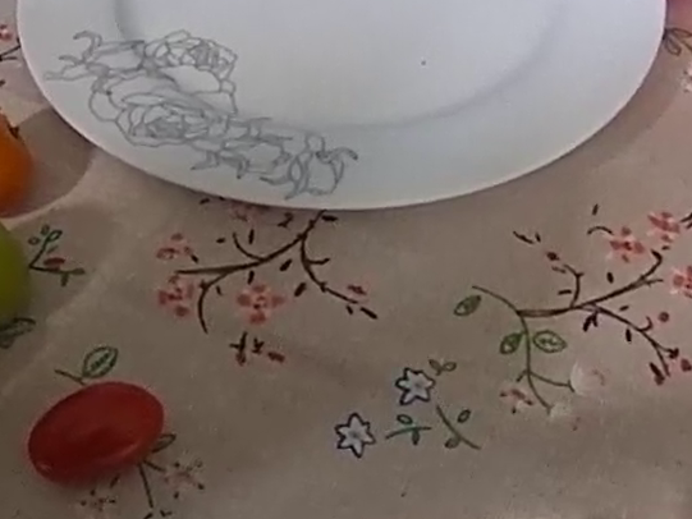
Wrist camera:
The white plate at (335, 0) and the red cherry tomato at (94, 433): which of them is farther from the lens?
the white plate
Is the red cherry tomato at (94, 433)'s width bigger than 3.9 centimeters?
no
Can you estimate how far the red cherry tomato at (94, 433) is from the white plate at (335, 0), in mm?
162 millimeters
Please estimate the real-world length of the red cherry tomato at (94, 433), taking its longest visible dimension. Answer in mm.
32 millimeters
